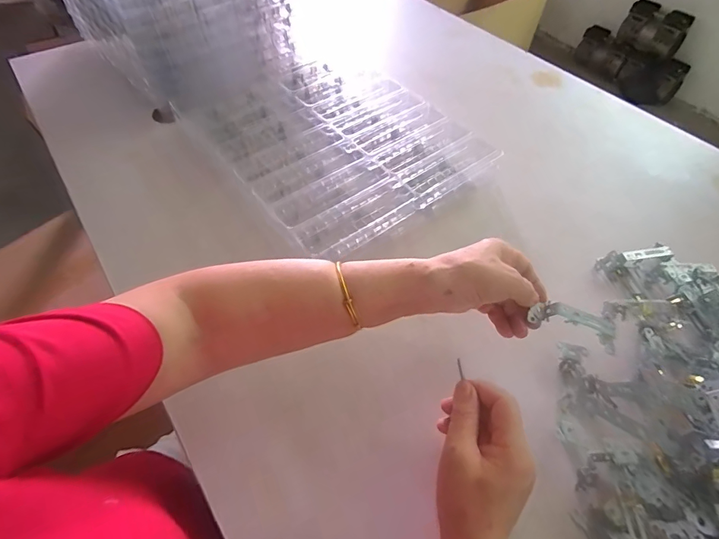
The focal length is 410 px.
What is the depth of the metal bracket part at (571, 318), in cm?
42.8
